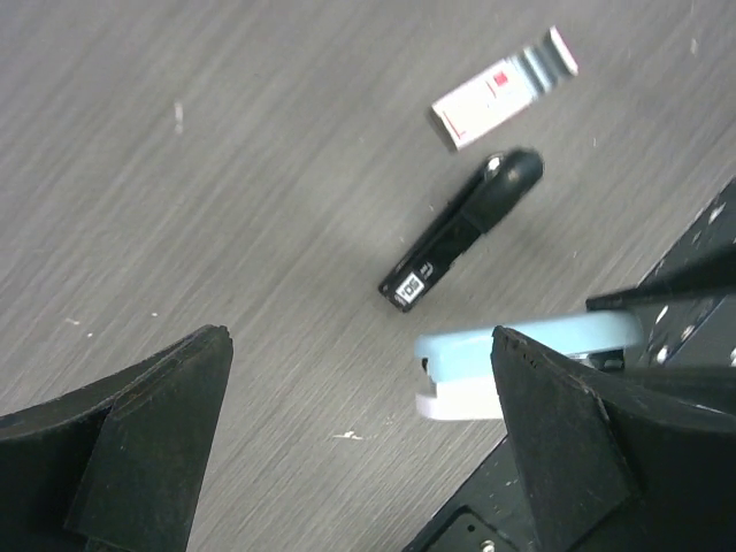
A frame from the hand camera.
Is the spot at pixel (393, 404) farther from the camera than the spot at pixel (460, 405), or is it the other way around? The spot at pixel (393, 404), I'd say.
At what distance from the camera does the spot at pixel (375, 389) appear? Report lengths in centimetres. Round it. Approximately 37 cm.
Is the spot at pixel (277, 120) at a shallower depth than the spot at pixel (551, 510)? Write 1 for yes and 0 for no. 0
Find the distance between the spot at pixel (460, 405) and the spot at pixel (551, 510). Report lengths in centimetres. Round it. I'd say 9 cm.
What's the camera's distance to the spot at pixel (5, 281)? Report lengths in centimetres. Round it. Maybe 36 cm.
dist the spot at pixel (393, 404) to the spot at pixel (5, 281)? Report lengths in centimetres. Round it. Roughly 33 cm.
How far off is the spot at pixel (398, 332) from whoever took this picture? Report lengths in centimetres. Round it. It's about 37 cm away.
